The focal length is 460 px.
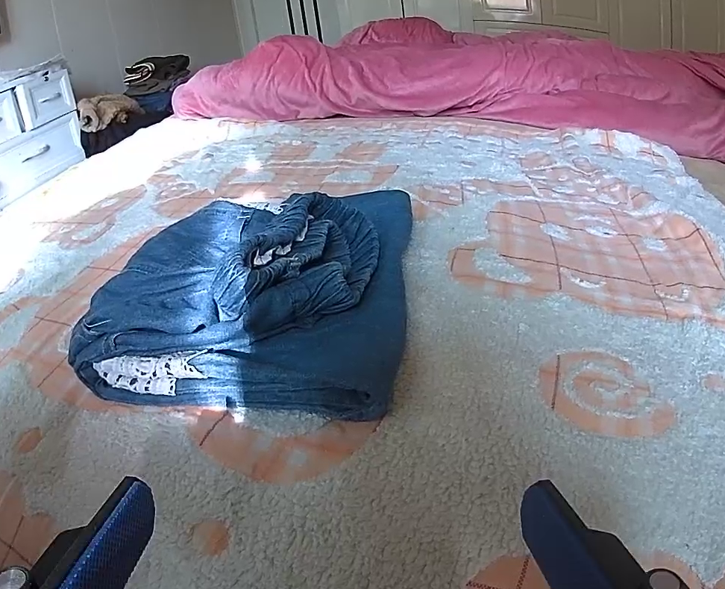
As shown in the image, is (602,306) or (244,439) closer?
(244,439)

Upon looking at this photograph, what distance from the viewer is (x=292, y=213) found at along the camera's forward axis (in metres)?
0.276

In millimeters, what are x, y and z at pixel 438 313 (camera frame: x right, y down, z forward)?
(46, 11, 272)

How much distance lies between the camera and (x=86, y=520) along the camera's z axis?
16.5 cm

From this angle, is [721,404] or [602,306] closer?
[721,404]

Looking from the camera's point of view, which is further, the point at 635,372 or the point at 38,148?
the point at 38,148

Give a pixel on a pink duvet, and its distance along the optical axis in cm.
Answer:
(491, 76), 75.1 cm

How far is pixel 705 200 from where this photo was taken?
16.73 inches

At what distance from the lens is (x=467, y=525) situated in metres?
0.151

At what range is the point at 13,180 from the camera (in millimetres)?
1262

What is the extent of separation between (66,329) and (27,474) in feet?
0.458

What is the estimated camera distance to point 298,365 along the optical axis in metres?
0.214

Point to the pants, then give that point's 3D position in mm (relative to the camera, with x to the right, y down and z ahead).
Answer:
[260,315], at (-52, 10, 230)

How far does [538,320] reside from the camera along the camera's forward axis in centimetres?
25.7

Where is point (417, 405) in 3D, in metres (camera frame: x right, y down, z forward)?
(0.026, 0.052, 0.209)

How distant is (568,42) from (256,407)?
93.5 centimetres

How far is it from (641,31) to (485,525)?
2.917 metres

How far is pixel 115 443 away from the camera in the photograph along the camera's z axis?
7.98 inches

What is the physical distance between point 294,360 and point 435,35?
159.9 centimetres
